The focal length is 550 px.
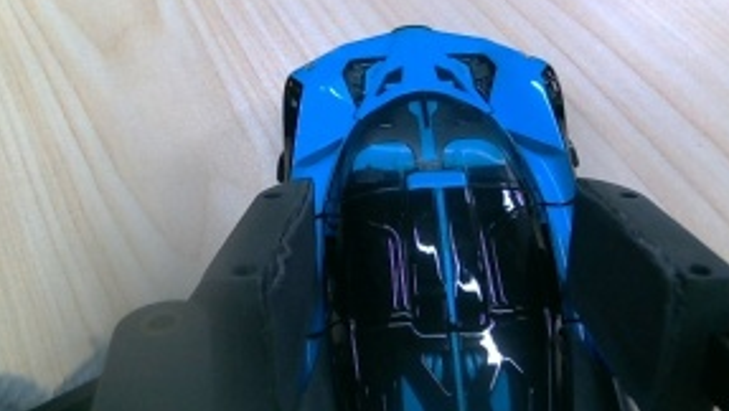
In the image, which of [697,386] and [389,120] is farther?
[389,120]

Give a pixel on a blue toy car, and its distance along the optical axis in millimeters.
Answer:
(435, 140), 106 millimeters

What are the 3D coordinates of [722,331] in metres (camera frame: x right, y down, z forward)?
(0.043, 0.015, 0.064)

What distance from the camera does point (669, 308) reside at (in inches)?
2.57

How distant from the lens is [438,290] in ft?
0.267

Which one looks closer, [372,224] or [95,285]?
[372,224]

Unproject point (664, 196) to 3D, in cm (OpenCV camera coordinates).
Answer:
(7.7, -0.2, 13.8)

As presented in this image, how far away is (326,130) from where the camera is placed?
4.40 inches

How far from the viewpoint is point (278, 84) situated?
0.166m

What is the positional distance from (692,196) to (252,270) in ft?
0.393

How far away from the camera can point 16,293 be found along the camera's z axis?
0.456ft

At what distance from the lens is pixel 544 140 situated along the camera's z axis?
105 mm

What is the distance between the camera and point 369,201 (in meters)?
0.092

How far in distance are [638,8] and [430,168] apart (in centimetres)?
12.2

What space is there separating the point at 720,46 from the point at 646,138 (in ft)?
0.149

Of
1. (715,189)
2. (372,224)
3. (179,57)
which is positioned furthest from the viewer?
(179,57)

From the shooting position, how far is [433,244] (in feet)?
0.277

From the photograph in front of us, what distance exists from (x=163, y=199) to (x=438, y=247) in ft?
0.300
